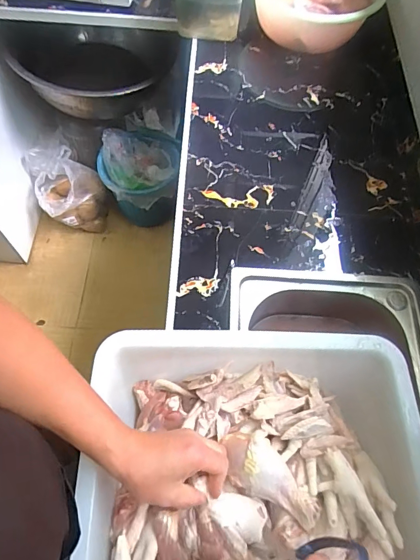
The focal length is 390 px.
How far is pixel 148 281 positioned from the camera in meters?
1.40

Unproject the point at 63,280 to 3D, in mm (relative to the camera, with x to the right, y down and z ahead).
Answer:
(-529, 1, 1411)

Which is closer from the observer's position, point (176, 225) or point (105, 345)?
point (105, 345)

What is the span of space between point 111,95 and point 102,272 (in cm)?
63.3

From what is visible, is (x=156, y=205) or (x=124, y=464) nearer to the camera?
(x=124, y=464)

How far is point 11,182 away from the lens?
1.23 metres

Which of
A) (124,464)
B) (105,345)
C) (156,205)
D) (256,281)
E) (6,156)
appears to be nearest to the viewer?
(124,464)

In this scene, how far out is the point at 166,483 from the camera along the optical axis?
39.3 centimetres

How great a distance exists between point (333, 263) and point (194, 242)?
24.6 cm

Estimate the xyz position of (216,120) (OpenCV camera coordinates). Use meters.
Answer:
(0.013, -0.315, 0.772)

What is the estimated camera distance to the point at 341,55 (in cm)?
75.8

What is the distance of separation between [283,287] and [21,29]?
82.1cm

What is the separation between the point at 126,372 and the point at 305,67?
0.67m

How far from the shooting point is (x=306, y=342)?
18.90 inches

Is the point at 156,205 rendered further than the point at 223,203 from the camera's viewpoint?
Yes

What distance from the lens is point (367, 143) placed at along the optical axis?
74.6 cm

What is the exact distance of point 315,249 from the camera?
691 millimetres

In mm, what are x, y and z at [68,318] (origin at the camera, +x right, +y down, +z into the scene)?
(-491, 134, 1358)

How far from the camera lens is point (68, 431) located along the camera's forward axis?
0.37m

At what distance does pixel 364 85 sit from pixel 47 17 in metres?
0.67

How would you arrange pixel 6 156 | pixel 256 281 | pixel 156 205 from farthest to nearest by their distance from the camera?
pixel 156 205, pixel 6 156, pixel 256 281

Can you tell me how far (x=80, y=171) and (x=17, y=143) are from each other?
7.76 inches

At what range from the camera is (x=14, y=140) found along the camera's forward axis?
118.3cm
